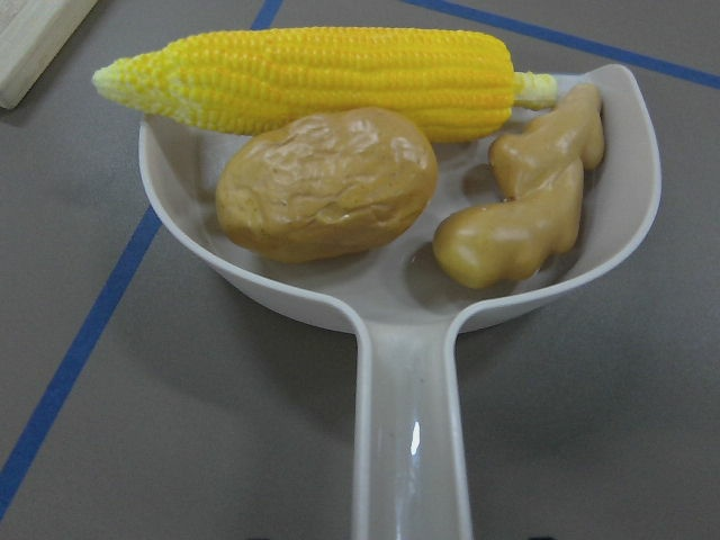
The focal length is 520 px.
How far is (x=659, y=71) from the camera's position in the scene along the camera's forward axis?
0.295 m

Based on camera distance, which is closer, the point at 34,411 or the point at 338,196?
the point at 338,196

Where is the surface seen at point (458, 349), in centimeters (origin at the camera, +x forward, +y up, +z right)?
(23.1, -3.4, 4.3)

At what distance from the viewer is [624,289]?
9.60 inches

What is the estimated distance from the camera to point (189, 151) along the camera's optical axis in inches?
9.71

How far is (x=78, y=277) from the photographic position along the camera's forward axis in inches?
9.42

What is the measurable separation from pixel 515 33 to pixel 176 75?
0.667ft

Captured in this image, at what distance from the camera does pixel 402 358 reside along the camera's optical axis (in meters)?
0.174

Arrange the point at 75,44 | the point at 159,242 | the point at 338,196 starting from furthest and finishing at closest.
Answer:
the point at 75,44, the point at 159,242, the point at 338,196

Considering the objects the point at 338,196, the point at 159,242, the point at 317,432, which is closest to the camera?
the point at 338,196

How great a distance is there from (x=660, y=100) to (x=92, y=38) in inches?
12.53

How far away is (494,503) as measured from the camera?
0.208 meters

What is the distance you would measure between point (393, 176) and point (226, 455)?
130mm

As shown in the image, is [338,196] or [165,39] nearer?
[338,196]

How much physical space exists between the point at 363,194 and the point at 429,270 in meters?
0.059

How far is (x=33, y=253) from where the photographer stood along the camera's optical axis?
0.798ft

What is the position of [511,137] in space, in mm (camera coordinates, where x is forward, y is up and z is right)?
(233, 60, 67)

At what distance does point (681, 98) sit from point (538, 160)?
12.7cm

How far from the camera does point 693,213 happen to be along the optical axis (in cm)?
26.0

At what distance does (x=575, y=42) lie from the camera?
30.2 cm

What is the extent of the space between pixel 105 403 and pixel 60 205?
102 mm

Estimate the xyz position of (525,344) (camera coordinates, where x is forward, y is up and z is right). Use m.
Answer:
(0.233, -0.032, 0.073)

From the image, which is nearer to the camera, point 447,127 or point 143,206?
point 447,127
